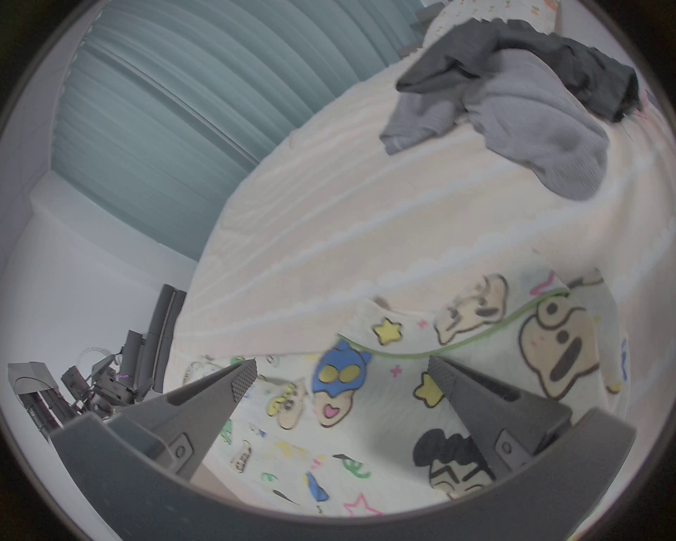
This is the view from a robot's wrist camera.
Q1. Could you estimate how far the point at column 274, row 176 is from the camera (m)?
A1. 0.59

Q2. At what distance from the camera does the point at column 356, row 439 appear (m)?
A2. 0.09

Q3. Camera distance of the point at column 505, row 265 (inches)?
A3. 4

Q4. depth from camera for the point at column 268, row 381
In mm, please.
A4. 166

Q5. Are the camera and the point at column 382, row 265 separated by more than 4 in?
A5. yes

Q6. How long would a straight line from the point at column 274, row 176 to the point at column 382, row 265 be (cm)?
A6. 60

